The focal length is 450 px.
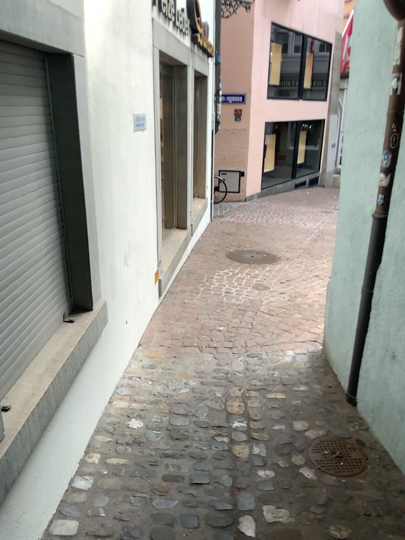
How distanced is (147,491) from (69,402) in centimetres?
51

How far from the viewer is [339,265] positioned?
2963 mm

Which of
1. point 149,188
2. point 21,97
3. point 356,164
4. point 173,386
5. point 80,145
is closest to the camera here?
point 21,97

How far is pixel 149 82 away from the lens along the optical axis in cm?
322

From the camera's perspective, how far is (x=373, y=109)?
2318 mm

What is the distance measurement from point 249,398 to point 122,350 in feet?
2.76

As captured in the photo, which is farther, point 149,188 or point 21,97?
point 149,188

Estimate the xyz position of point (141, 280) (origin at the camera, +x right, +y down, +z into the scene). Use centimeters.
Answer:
(-45, 12, 334)

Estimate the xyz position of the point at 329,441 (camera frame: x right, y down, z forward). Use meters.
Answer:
(0.65, 0.91, 2.30)

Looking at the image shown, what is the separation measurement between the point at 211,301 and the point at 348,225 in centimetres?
179

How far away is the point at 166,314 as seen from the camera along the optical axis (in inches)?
154

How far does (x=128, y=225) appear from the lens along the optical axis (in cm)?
284

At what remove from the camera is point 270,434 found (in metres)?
2.36

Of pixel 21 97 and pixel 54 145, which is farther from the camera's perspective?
pixel 54 145

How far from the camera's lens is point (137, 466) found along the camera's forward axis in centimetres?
208

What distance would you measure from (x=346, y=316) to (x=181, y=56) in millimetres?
3079

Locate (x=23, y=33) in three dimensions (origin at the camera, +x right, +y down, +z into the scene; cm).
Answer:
(-56, -72, 140)

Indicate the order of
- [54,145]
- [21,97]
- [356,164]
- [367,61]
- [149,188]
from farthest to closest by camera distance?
1. [149,188]
2. [356,164]
3. [367,61]
4. [54,145]
5. [21,97]

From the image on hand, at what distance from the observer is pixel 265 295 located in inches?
174

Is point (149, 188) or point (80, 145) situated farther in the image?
point (149, 188)

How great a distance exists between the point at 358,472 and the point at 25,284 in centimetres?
169

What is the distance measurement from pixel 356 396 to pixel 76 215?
5.99 feet

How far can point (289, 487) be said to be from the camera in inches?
78.6
